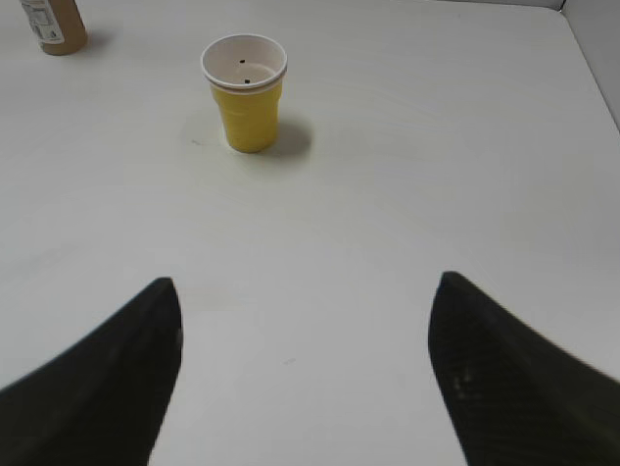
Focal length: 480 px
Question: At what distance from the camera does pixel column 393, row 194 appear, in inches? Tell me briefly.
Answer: Depth: 16.3in.

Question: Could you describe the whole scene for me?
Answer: A mostly bare white tabletop is seen from above, with a yellow cup with a white inside standing on it. Part of a brown container with a label shows in the top left corner. Two dark, blurry gripper fingers reach in from the bottom corners.

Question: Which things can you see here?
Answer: A yellow cup, part of a brown container with a label, a white tabletop, and two dark gripper fingers.

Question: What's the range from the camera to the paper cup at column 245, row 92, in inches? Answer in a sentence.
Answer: It's roughly 14.9in from the lens.

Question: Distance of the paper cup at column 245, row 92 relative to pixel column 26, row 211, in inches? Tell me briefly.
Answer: Roughly 8.1in.

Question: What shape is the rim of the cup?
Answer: Round, like a circle.

